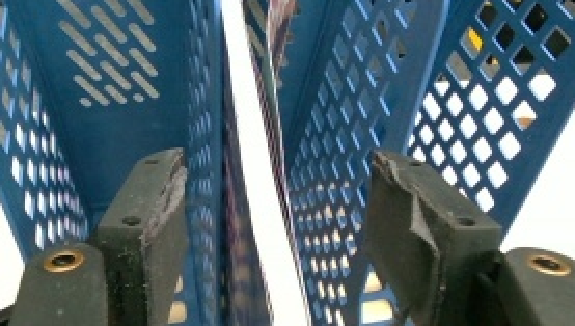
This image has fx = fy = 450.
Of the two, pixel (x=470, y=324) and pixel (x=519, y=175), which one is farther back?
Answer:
Pixel (x=519, y=175).
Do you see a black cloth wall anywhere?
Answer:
Nope.
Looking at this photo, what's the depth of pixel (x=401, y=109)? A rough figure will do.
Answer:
About 20 centimetres.
